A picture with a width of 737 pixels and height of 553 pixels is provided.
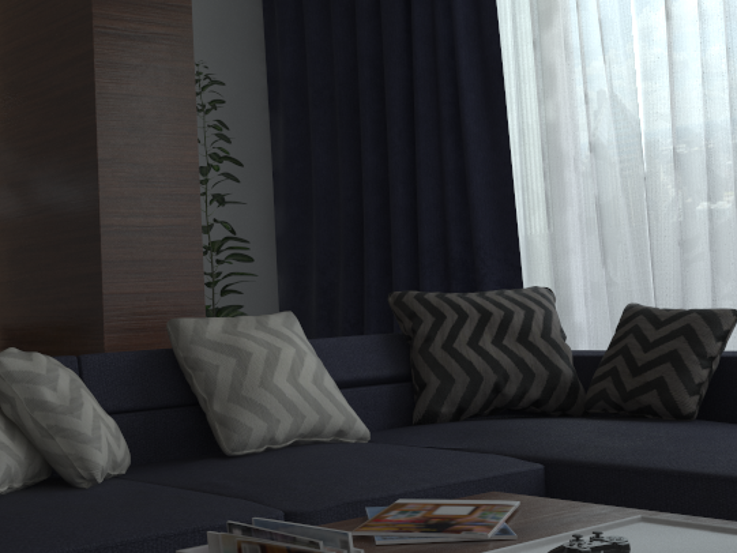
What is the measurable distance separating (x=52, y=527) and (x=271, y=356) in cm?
117

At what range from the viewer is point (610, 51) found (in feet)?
15.6

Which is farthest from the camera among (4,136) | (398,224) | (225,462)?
(398,224)

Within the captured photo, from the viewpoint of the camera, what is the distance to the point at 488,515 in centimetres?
206

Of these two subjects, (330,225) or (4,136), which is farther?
(330,225)

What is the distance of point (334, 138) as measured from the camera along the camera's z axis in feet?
19.4

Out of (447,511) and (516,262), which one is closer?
(447,511)

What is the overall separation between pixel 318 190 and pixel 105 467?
3256 mm

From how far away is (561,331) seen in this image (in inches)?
161

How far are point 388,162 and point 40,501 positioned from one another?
3239 mm

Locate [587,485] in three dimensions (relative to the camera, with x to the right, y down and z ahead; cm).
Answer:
(53, 51, 304)

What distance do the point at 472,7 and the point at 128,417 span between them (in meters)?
2.72

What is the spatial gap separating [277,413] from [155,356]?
40 cm

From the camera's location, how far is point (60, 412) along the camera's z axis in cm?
280

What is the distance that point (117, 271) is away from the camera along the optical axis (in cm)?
442

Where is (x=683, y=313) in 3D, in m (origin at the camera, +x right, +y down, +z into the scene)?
(0.95, 0.11, 3.77)

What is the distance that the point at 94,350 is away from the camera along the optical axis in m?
4.42

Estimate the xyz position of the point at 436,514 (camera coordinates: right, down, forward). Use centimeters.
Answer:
(11, 40, 208)

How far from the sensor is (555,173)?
4952mm

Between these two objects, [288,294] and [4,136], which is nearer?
[4,136]

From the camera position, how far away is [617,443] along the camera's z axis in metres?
3.17

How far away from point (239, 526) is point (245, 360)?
1546mm

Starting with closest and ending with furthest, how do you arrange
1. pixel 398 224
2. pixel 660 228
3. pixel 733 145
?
pixel 733 145 → pixel 660 228 → pixel 398 224
